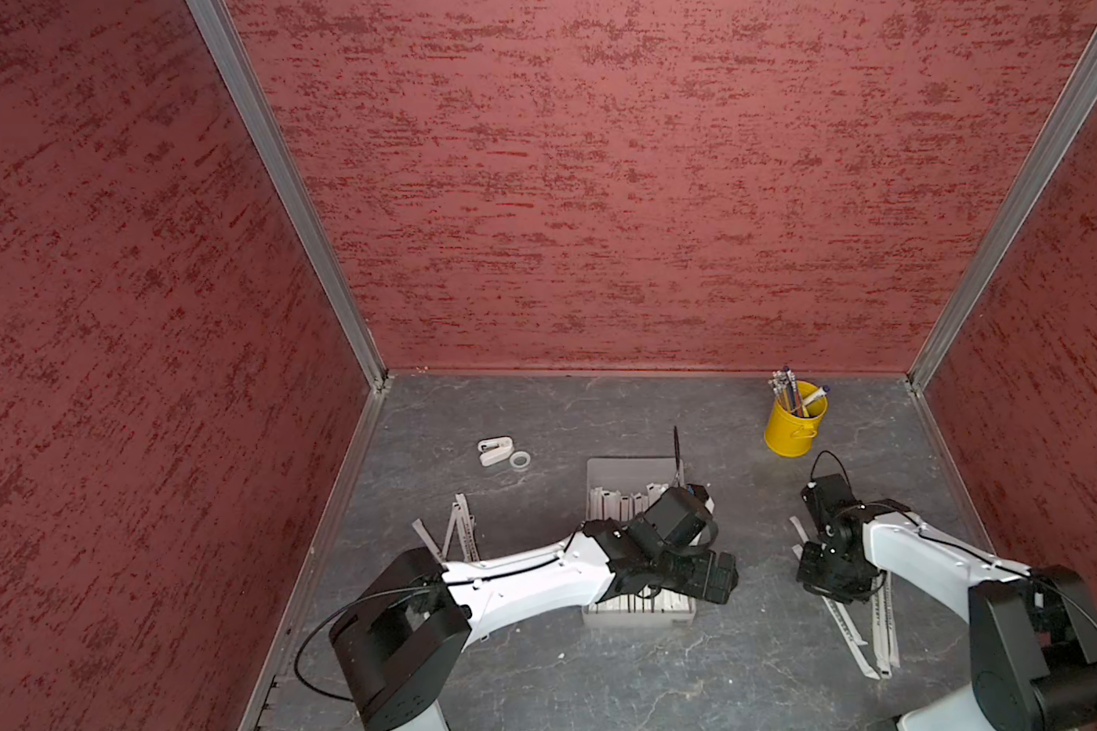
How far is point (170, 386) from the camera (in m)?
0.70
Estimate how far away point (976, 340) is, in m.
1.09
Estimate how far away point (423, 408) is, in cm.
117.5
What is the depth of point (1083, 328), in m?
0.84
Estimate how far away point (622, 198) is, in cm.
94.9
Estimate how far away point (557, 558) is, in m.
0.56
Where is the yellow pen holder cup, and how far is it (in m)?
(789, 434), 1.051 m
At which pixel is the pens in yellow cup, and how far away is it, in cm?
(782, 380), 97.8 cm
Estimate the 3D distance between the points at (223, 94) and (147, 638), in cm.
72.7
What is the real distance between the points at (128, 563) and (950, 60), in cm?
122.5
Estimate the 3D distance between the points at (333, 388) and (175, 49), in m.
0.56
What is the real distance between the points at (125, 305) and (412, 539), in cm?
51.3
